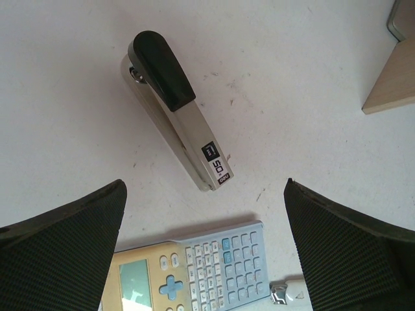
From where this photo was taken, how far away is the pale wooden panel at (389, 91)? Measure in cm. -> It's 33.8 cm away.
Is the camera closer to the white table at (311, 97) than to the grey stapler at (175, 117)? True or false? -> False.
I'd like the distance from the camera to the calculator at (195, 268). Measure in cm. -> Maybe 23.5 cm.
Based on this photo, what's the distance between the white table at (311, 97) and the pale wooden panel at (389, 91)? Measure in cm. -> Roughly 11.2 cm.
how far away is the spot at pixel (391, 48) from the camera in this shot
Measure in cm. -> Somewhere near 39.3 cm.
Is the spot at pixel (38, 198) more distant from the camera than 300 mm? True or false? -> False.
